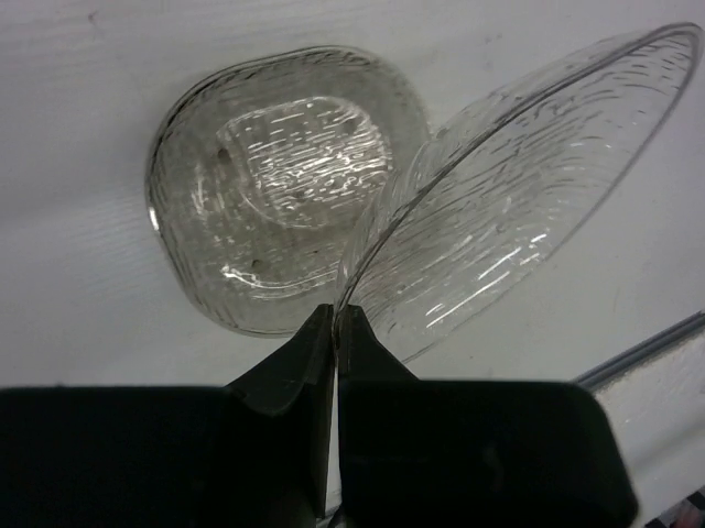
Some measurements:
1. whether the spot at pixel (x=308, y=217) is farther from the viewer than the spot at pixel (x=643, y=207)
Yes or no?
no
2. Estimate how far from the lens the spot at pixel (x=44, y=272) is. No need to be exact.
198 millimetres
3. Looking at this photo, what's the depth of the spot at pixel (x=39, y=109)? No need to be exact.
171 millimetres
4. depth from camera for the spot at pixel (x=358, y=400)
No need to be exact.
40 millimetres
